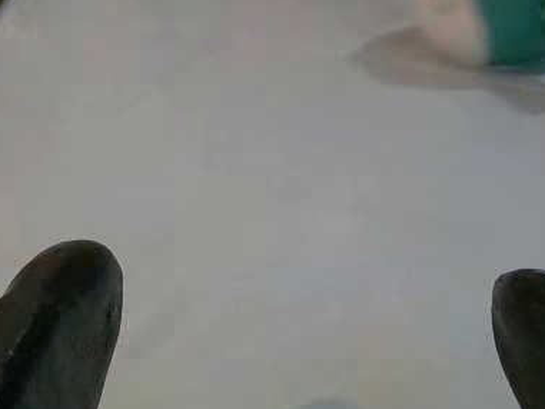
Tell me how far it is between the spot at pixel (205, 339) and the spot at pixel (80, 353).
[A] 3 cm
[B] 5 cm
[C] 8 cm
C

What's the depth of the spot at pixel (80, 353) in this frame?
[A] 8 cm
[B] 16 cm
A

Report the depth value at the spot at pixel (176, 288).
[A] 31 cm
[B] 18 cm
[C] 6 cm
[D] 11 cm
B

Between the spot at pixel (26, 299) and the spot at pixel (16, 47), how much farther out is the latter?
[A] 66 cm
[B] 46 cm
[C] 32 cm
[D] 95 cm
C

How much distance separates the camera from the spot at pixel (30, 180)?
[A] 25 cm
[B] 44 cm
A

